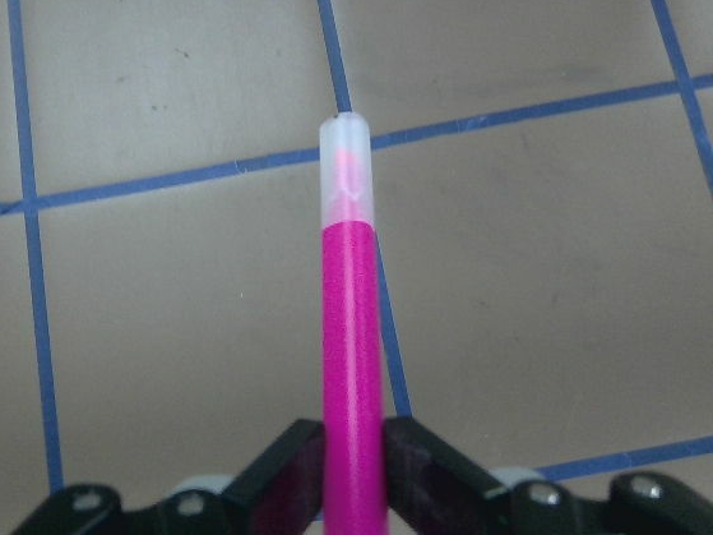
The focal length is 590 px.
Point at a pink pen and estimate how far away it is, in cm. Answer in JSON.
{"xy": [353, 455], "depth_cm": 14.3}
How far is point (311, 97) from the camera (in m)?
0.435
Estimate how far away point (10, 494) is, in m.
0.401
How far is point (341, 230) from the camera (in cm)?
16.9
